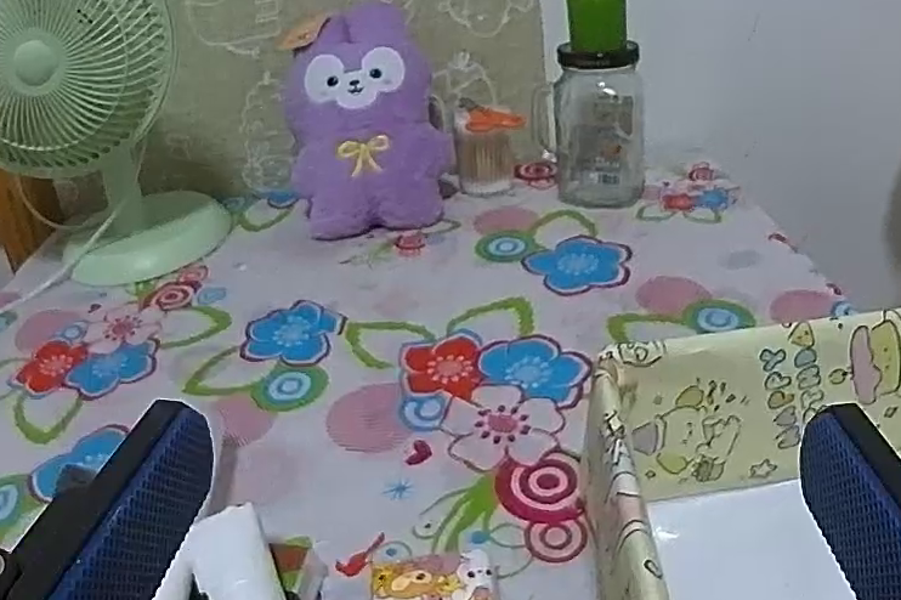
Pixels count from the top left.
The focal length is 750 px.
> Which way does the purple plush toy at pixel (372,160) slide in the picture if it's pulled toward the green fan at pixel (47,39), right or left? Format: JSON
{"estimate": "left"}
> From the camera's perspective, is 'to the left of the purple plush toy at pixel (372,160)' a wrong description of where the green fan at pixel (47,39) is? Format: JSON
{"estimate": "no"}
